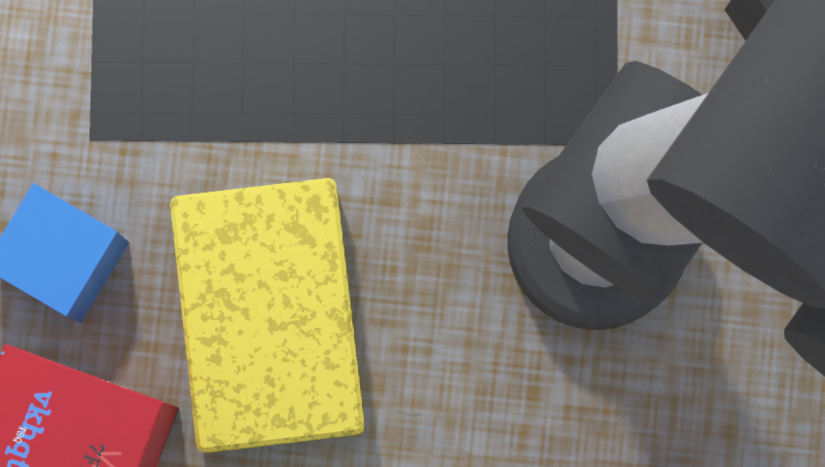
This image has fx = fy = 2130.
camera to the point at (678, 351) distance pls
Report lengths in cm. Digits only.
97.1
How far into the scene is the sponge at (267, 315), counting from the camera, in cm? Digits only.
94.3
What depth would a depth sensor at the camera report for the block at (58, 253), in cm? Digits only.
93.2
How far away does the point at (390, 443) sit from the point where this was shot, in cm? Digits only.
96.5
